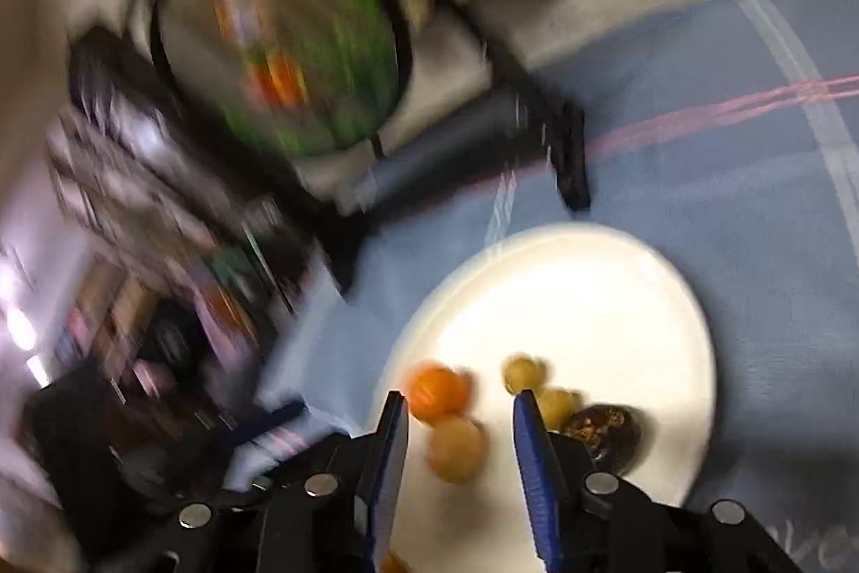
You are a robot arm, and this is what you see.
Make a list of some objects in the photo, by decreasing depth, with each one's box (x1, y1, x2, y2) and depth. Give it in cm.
1. orange fruit: [405, 363, 471, 425]; 29.7 cm
2. yellow fruit: [502, 354, 546, 395]; 26.9 cm
3. yellow fruit: [425, 417, 489, 484]; 26.7 cm
4. yellow fruit: [534, 388, 579, 431]; 23.8 cm
5. dark brown fruit: [561, 404, 641, 474]; 20.1 cm

